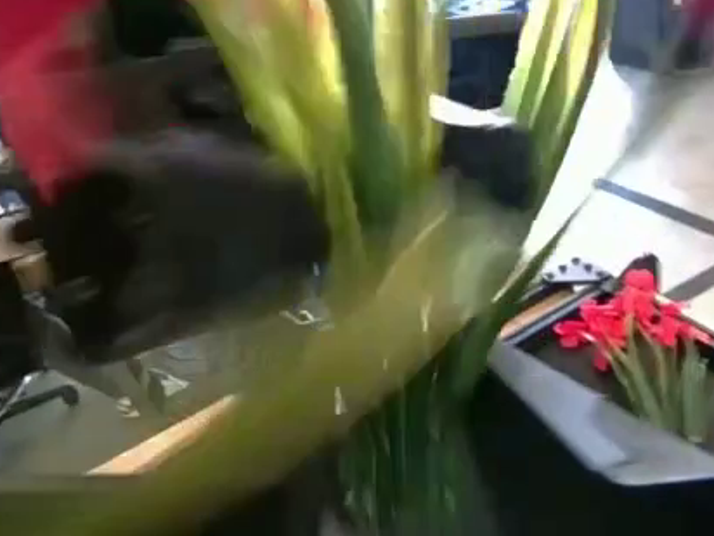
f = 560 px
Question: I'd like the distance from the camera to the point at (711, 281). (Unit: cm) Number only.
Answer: 172.2

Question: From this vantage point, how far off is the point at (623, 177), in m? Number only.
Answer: 2.349

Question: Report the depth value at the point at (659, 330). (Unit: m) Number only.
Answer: 0.544

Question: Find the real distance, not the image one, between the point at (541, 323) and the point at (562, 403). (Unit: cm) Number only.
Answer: 58.8

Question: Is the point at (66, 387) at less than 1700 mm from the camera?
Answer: No

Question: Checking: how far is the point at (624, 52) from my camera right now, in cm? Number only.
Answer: 324.8

